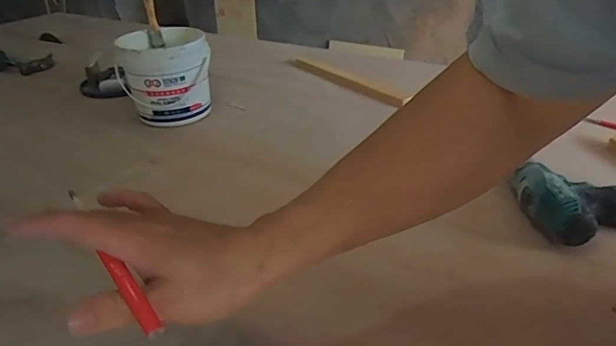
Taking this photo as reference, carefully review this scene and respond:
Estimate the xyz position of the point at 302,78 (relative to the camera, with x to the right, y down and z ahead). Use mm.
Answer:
(-11, -214, 1027)

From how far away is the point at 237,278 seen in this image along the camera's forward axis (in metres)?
0.301

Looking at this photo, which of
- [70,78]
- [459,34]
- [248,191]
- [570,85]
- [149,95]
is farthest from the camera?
[459,34]

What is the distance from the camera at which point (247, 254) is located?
0.307 metres

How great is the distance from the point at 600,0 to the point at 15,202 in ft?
2.216

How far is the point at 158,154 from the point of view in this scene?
73.4 cm

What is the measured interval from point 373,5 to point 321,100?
5.036ft

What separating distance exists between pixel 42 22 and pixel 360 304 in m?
1.500

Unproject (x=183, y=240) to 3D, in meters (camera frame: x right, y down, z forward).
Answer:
(-0.082, 0.044, 0.300)

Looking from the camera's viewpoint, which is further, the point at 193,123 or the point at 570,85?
the point at 193,123

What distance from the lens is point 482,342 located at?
1.360ft

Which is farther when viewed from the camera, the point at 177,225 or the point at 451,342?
the point at 451,342

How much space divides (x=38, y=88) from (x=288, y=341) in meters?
0.890

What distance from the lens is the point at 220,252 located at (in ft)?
0.988

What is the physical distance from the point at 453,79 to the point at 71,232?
287 millimetres

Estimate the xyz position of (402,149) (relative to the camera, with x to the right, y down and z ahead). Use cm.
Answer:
(6.9, -1.7, 32.8)

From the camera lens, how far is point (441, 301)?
461 millimetres

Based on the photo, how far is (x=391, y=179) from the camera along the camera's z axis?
32.3 cm

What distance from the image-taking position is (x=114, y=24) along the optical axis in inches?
57.80

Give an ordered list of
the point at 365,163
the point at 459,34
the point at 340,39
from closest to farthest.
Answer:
the point at 365,163 < the point at 459,34 < the point at 340,39

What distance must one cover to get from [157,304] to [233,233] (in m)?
0.066

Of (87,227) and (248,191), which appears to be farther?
(248,191)

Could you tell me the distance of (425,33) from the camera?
2.083 meters
